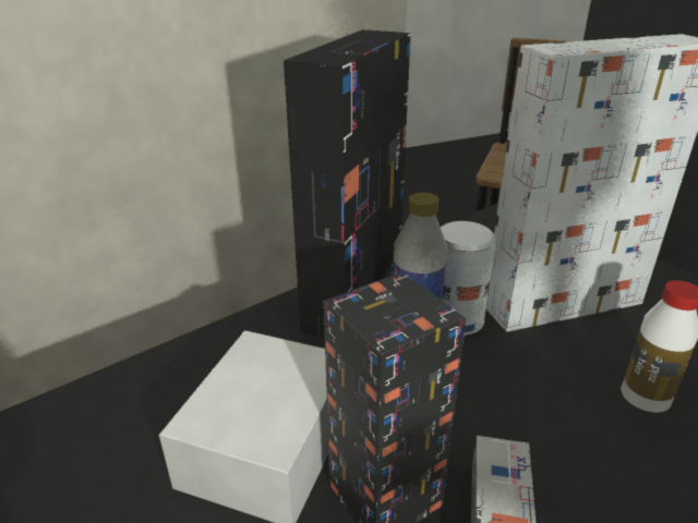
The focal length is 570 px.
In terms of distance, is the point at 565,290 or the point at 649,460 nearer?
the point at 649,460

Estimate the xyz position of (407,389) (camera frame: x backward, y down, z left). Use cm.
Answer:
(-37.1, 8.4, -3.8)

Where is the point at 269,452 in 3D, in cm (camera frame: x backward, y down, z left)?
(-43.7, 14.8, 6.1)

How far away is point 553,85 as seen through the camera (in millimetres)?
525

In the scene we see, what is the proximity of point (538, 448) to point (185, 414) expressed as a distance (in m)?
0.32

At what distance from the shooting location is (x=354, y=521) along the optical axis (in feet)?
1.51

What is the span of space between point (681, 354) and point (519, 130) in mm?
263

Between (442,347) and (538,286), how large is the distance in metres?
0.32

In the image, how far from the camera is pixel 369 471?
407 millimetres

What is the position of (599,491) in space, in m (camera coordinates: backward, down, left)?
(-0.484, 0.197, -0.214)

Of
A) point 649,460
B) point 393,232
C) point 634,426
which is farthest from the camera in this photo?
point 393,232

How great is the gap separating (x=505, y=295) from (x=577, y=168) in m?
0.17

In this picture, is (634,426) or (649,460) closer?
(649,460)

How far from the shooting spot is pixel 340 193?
556mm

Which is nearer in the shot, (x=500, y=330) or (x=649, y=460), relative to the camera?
(x=649, y=460)

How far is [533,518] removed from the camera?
42.2cm

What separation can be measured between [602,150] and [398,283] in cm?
31.1

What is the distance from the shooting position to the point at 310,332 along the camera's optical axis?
667 mm

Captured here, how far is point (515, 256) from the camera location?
24.65 inches

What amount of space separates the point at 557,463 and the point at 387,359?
10.34 inches

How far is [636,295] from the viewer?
708mm

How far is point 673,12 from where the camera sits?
842 millimetres

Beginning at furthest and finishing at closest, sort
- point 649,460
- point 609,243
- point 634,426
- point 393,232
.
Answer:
point 393,232 > point 609,243 > point 634,426 > point 649,460
